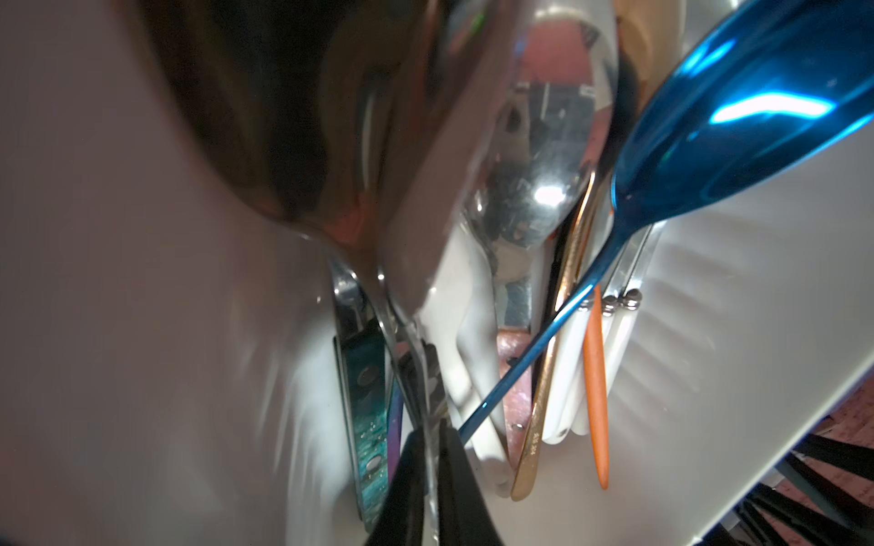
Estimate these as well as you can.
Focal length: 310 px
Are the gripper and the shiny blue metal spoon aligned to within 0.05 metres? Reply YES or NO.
NO.
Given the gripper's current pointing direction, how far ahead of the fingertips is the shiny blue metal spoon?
Approx. 0.006 metres.
